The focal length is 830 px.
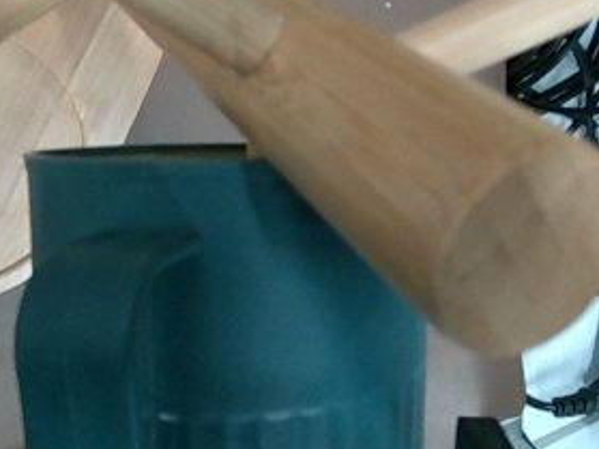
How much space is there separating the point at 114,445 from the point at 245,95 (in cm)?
5.2

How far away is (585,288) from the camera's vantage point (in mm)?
89

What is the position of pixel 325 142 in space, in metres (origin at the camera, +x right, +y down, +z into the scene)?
(0.003, -0.010, 0.098)

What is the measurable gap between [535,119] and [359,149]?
1.9 centimetres

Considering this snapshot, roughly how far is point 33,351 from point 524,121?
0.07 meters

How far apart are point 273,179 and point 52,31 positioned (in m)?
0.23

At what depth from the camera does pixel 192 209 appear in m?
0.13

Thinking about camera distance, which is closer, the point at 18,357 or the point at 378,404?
the point at 18,357

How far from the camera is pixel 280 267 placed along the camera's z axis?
13.3 centimetres

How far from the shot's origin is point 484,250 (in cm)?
8.1

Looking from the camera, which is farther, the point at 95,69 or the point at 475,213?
the point at 95,69

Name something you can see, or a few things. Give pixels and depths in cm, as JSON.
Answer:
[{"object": "thick rack peg", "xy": [385, 142], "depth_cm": 9.0}, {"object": "cup", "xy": [235, 419], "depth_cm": 13.4}]

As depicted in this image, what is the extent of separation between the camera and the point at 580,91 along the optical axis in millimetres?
465

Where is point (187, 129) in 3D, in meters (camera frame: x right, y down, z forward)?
(-0.052, -0.044, 0.384)

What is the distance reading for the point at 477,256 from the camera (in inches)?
3.19

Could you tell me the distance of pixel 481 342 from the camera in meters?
0.09

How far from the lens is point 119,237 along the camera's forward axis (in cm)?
12.7

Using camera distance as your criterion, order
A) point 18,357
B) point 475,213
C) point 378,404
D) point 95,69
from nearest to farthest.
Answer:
point 475,213 → point 18,357 → point 378,404 → point 95,69
